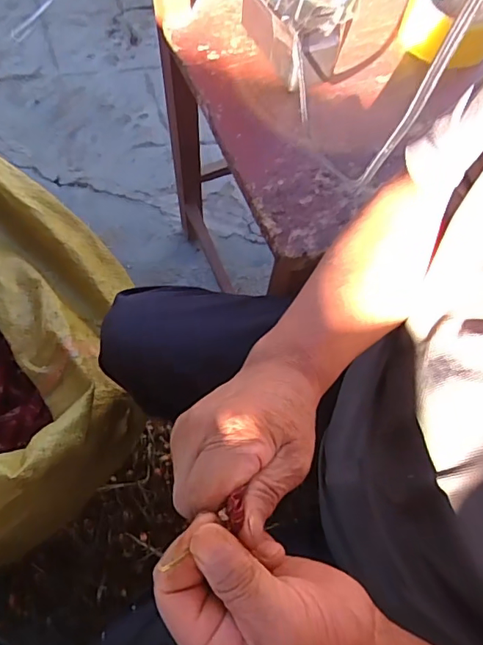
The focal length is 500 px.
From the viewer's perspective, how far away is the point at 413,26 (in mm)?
632

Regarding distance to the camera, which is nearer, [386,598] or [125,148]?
[386,598]

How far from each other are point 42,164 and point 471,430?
110.9 centimetres

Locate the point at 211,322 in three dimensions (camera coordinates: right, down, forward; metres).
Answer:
(-0.030, 0.001, 0.507)

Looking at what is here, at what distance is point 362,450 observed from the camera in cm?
40.3

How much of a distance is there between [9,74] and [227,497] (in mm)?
1355

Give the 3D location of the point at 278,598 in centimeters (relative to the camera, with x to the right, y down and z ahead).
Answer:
(1.7, 12.8, 22.7)

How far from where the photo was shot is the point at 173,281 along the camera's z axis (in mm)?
1042

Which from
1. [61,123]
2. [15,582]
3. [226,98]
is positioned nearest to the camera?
[226,98]

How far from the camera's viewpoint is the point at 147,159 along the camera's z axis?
1173mm

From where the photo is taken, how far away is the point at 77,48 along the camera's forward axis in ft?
4.337

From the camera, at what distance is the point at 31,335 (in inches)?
24.60

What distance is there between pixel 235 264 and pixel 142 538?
566 mm

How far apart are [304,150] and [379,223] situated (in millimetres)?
217

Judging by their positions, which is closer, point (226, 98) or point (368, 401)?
point (368, 401)

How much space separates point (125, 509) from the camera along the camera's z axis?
818 mm

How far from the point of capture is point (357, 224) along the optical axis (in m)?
0.378

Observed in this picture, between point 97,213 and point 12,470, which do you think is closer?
point 12,470

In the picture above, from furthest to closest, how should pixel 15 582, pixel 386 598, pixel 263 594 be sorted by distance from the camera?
1. pixel 15 582
2. pixel 386 598
3. pixel 263 594

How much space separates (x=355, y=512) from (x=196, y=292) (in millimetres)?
292

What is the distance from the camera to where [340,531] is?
1.354 feet

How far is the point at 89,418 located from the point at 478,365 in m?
0.416

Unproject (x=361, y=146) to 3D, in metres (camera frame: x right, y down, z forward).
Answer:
(0.126, -0.185, 0.555)
